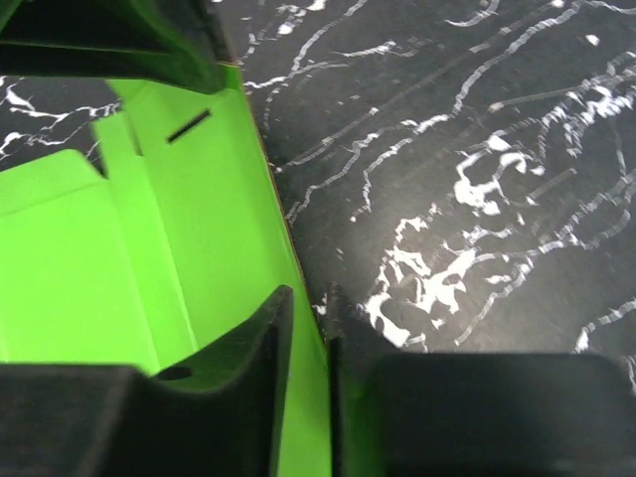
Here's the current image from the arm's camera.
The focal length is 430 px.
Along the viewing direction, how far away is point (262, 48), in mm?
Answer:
Approx. 240 mm.
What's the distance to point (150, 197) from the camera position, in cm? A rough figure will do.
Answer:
Approx. 24 cm.
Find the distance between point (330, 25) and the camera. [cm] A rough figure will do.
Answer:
Approx. 24 cm.
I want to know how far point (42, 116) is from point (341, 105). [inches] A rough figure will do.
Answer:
Approx. 7 in.
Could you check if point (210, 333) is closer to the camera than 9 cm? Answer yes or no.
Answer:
No.
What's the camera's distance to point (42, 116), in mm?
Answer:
Approx. 252 mm.
